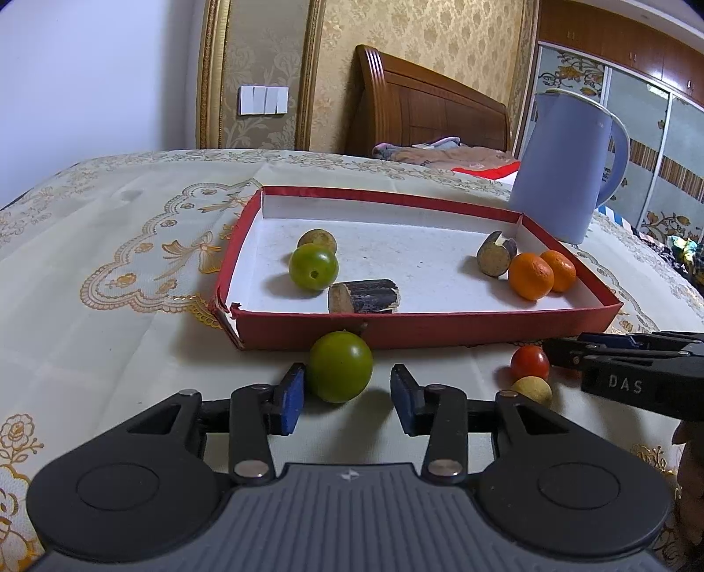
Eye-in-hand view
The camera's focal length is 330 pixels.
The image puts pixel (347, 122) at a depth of 120 centimetres.
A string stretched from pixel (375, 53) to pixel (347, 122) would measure 32 centimetres.
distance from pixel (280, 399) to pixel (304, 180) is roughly 40 centimetres
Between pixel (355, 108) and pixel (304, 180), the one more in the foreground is pixel (304, 180).
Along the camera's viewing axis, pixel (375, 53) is 105 centimetres out.
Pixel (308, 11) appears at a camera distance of 76 centimetres.
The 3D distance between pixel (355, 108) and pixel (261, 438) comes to 135 centimetres.
